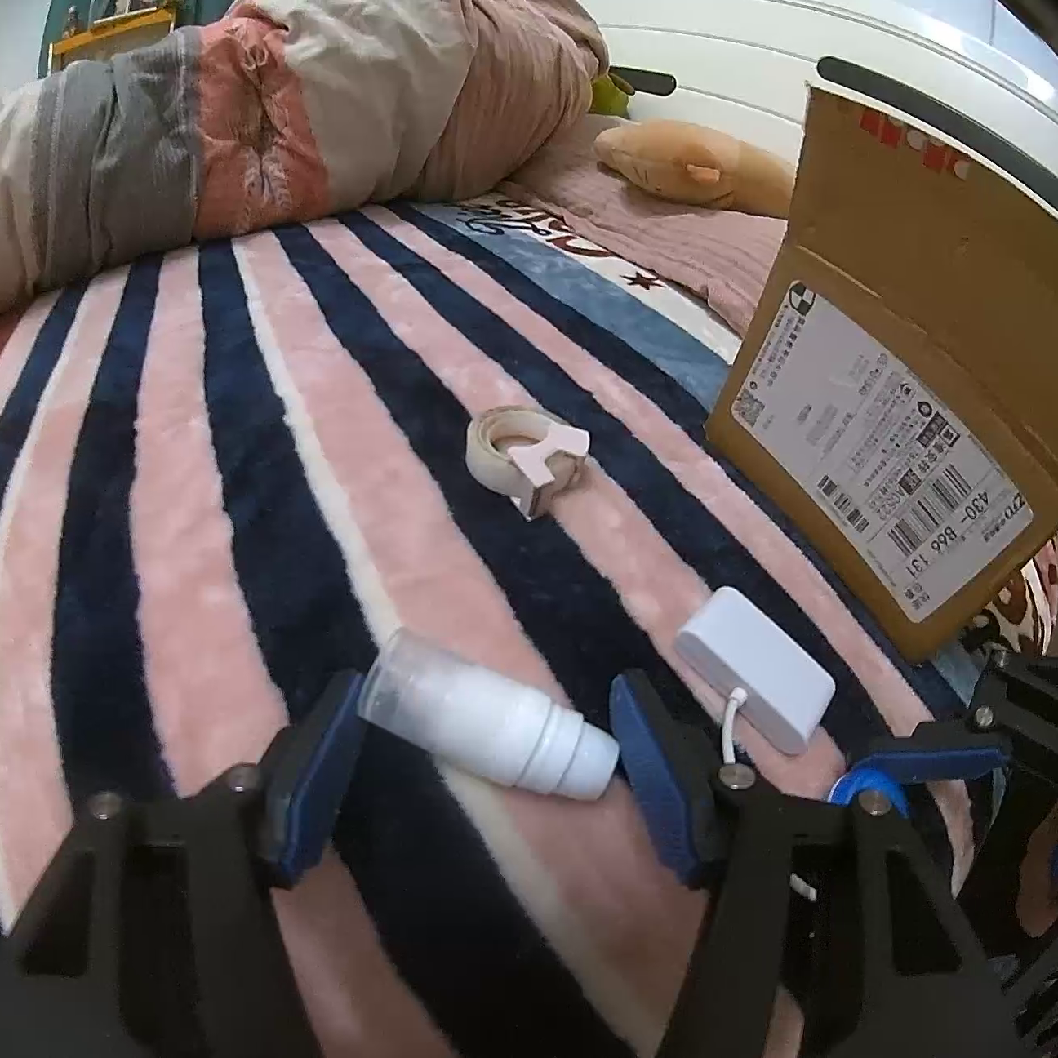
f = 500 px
- Planning a pinch grasp on the beige tape dispenser at [528, 461]: how wide is it?
A) 2.1 centimeters
B) 4.4 centimeters
- B)
- Can you tell me which is farther away, the white adapter at [756, 678] or the plush toy at [696, 164]?
A) the white adapter
B) the plush toy
- B)
